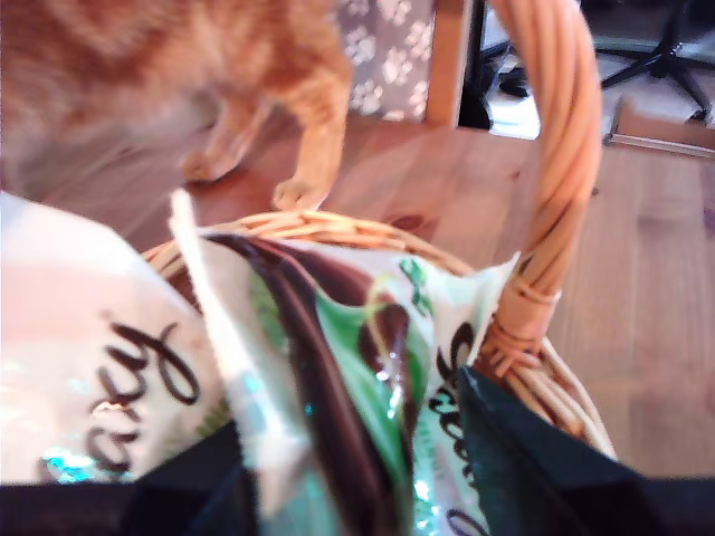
Prompt: How much distance separates the camera from the spot at [228, 515]?
(1) 8 cm (2) 1 cm (3) 2 cm (4) 4 cm
Response: 1

Prompt: Tell me: the spot at [683, 373] or the spot at [50, 193], which is nearer the camera?
(1) the spot at [50, 193] (2) the spot at [683, 373]
Response: 2

Prompt: Which one is closer up, the spot at [115, 197] or the spot at [536, 428]?
(1) the spot at [536, 428] (2) the spot at [115, 197]
Response: 1

Prompt: Distance of the spot at [697, 365] from the lens?
(1) 30 cm (2) 17 cm
Response: 1

Prompt: Need depth of the spot at [368, 242] from the camera.
(1) 97 cm (2) 48 cm (3) 194 cm (4) 24 cm
Response: 4

Prompt: Compute the norm of the vector from the spot at [50, 193] to the spot at [115, 197].
(1) 14 cm (2) 10 cm (3) 7 cm
Response: 3

Prompt: Please give distance of the spot at [697, 365] from the spot at [536, 428].
(1) 27 cm (2) 52 cm
Response: 1

